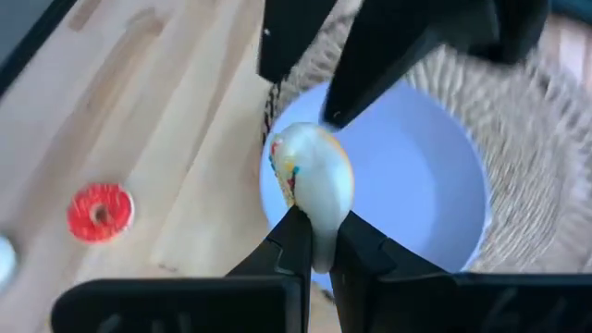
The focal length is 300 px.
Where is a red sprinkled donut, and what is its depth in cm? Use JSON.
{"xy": [102, 204], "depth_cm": 23.7}
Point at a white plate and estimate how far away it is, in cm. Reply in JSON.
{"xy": [422, 188], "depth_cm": 27.8}
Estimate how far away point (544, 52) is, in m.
0.358
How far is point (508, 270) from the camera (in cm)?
26.8
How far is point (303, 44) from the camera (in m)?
0.094
